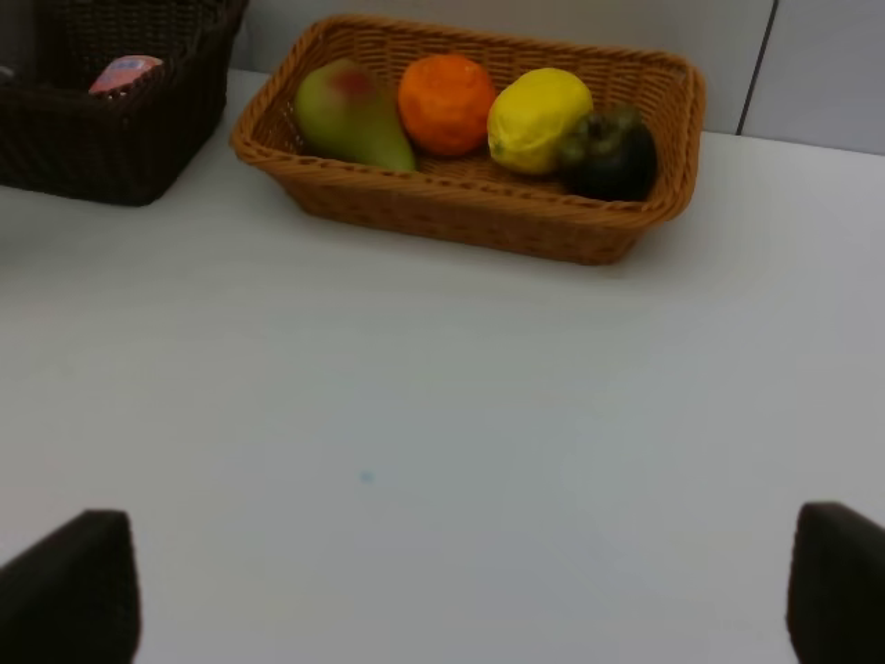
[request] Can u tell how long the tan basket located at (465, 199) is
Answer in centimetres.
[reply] Judging from the image, the tan basket located at (465, 199) is about 29.6 centimetres long.
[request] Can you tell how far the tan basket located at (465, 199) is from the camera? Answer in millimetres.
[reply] The tan basket located at (465, 199) lies at roughly 502 millimetres from the camera.
